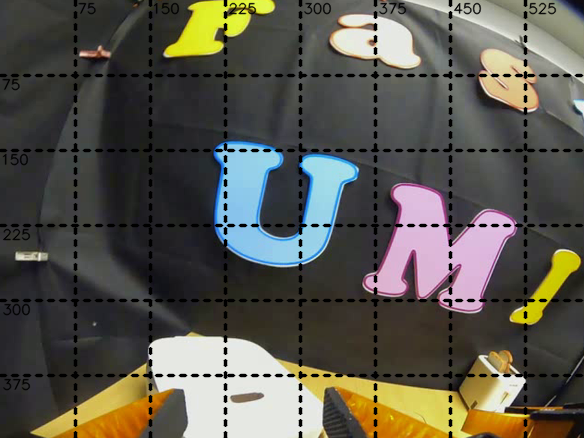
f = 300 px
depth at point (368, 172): 0.662m
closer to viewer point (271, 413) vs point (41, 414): point (271, 413)
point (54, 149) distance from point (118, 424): 0.878m
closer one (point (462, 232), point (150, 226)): point (462, 232)
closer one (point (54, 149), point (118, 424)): point (118, 424)
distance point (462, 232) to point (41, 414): 1.322m
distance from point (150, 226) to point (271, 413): 0.642m
